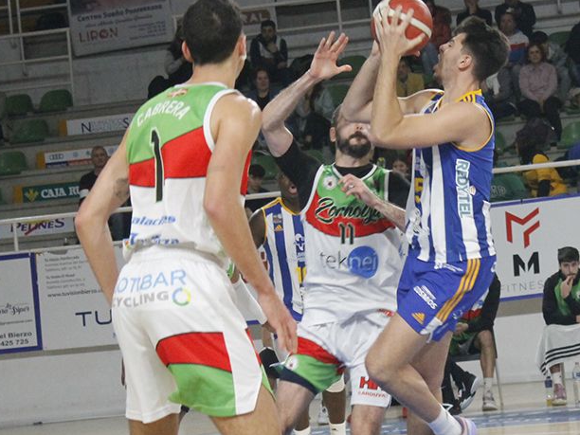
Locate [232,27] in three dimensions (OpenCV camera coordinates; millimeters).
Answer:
(-182, -608, 4096)

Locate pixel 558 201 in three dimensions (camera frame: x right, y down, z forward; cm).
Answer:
(292, -18, 1369)

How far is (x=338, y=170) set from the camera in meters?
6.17

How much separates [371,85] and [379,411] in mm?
1501

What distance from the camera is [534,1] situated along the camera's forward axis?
60.3 ft

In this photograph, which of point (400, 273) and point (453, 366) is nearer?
point (400, 273)

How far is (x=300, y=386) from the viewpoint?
6100 millimetres

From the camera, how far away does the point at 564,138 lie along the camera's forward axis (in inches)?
638

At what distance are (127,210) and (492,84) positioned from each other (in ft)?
16.6

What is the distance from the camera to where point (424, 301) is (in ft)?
17.7

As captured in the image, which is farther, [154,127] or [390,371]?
[390,371]

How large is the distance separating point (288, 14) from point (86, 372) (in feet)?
23.9

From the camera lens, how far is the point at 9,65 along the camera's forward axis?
20761 millimetres

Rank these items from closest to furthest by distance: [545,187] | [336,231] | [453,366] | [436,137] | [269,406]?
1. [269,406]
2. [436,137]
3. [336,231]
4. [453,366]
5. [545,187]

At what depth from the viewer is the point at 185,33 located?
4125mm

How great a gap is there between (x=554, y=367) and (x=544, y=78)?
567 centimetres

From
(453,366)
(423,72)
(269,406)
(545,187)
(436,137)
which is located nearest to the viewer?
(269,406)

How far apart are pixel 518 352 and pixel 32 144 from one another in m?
8.60

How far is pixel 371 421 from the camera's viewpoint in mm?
5775

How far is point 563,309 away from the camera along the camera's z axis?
12.3m

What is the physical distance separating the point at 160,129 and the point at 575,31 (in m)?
13.9

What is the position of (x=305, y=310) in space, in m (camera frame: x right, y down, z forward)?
(0.08, 0.46, 6.28)
